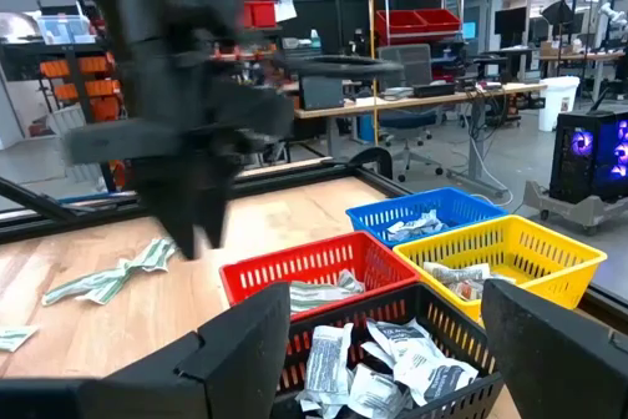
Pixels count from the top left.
Under 70 centimetres from my fingertips to the red tray at (312, 262)?
Answer: yes
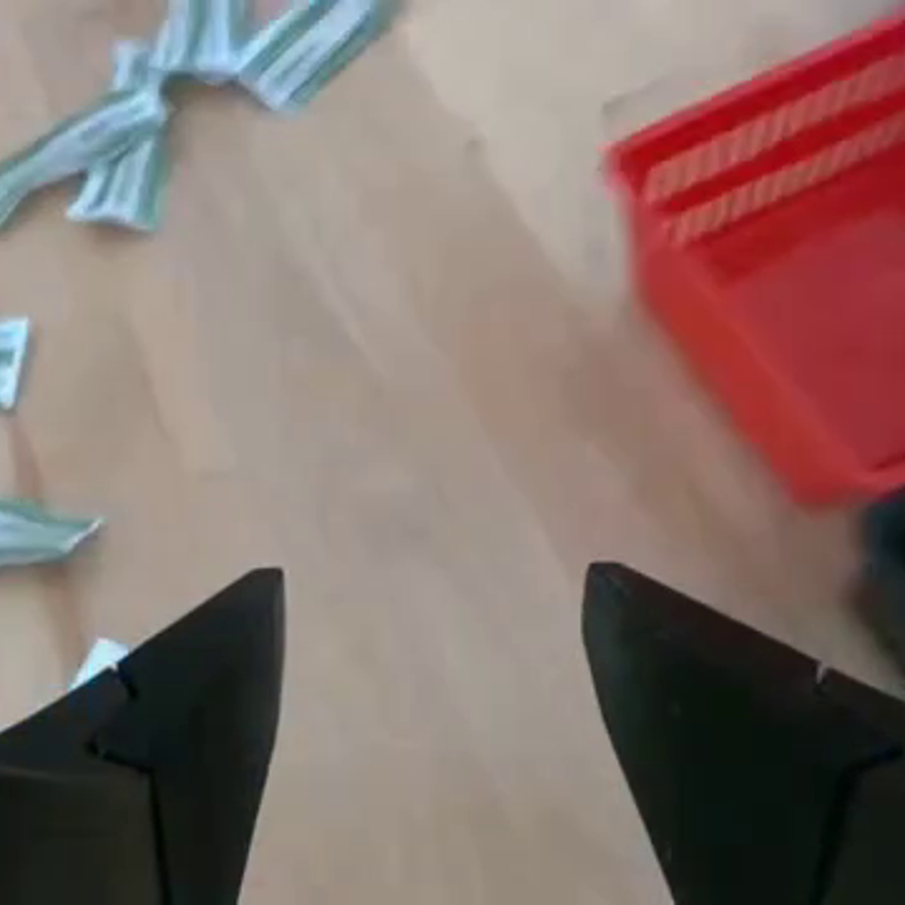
Under 20 centimetres from my fingertips to the red tray at (893, 202)?
Answer: no
